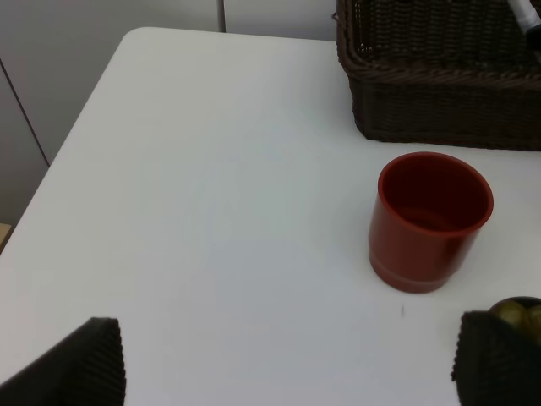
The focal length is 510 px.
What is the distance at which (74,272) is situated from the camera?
1.347 ft

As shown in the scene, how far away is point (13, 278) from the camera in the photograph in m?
0.406

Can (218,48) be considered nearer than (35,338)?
No

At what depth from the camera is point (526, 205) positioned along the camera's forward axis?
0.471 meters

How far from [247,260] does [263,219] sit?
0.045 metres

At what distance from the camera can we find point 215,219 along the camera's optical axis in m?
0.451

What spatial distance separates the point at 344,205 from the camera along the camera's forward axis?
0.467 m

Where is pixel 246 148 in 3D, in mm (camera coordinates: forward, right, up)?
(509, -29, 57)

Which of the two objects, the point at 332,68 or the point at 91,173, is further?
the point at 332,68

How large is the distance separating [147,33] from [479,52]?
0.390 meters

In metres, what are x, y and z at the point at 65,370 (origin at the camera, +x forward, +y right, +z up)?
(0.093, -0.038, -0.030)

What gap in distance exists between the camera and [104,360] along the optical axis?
0.109 m

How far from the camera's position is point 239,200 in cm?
46.6

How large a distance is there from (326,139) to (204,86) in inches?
6.00

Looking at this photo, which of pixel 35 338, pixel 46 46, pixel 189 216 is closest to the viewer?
pixel 35 338

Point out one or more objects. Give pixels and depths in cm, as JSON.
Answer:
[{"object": "cup", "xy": [431, 219], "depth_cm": 43.4}, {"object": "mangosteen", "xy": [521, 314], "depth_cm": 34.4}]

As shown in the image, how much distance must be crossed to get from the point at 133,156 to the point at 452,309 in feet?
1.041

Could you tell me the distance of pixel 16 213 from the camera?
1.012 meters
